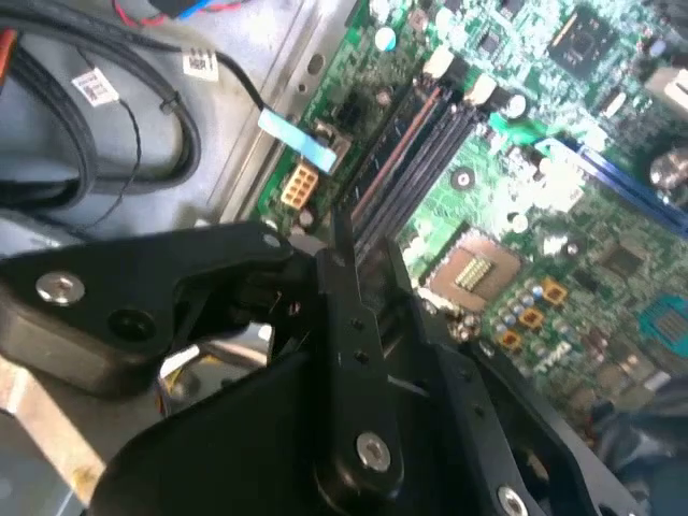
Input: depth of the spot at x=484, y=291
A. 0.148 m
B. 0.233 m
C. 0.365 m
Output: B
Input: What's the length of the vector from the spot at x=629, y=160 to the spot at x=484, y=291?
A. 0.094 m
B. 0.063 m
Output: A
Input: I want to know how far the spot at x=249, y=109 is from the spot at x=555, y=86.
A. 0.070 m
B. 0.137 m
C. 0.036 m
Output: B
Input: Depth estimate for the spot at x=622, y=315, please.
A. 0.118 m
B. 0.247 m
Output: B
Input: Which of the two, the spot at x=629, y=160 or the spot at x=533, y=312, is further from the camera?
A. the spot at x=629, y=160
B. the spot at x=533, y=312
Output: B
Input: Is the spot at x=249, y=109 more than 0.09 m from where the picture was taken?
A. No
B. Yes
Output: B
